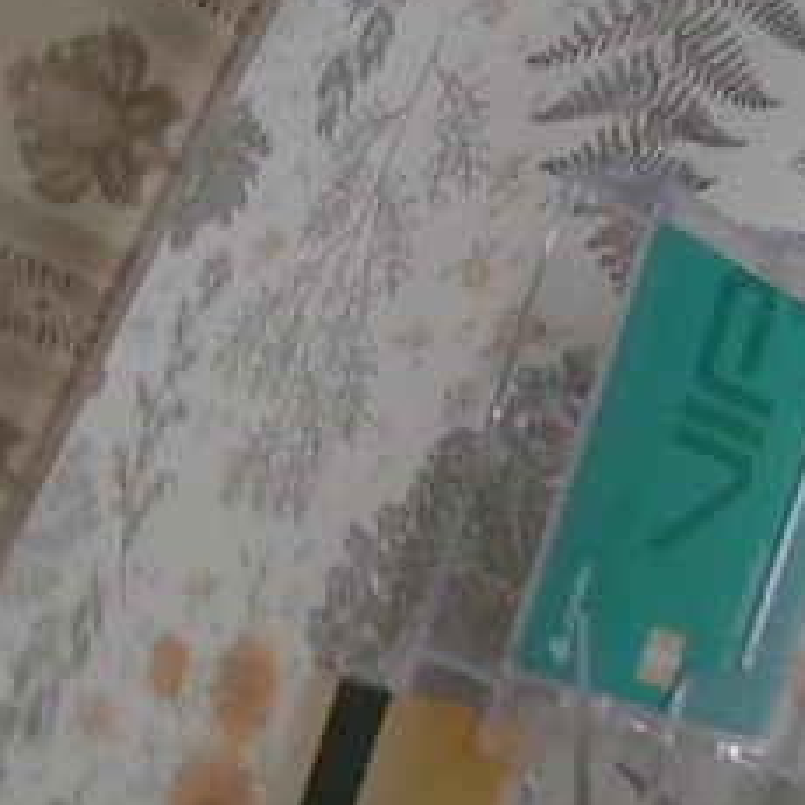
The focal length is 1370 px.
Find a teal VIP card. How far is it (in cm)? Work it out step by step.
Pixel: (691, 540)
Opposite edges: (633, 702), (774, 288)
Apparent size = √((774 - 633)² + (702 - 288)²) = 437 px
True size ≈ 8.5 cm
Depth = focal length × true size / apparent size = 1370 × 8.5 / 437 = 26.6 cm
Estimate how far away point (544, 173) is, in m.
0.401
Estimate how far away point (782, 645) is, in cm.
27.6
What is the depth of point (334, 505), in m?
0.424
